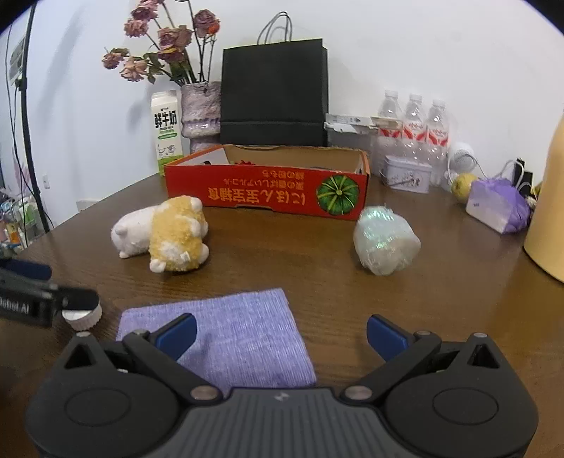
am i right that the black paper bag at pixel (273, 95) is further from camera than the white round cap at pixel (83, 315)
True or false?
True
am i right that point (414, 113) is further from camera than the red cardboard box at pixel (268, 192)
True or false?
True
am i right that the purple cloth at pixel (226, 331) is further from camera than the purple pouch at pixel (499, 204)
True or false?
False
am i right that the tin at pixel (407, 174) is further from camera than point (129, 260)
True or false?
True
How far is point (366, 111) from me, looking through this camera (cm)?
56.1cm
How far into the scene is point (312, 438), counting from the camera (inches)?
1.6in
